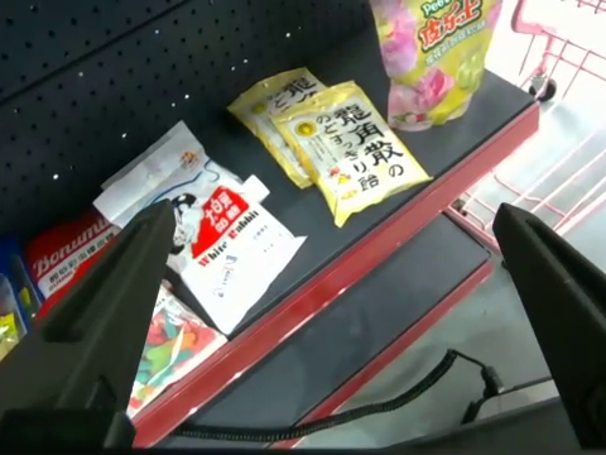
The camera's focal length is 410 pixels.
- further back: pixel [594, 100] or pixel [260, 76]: Pixel [594, 100].
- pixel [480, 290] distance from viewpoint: 37.9 inches.
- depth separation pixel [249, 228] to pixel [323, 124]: 2.9 inches.
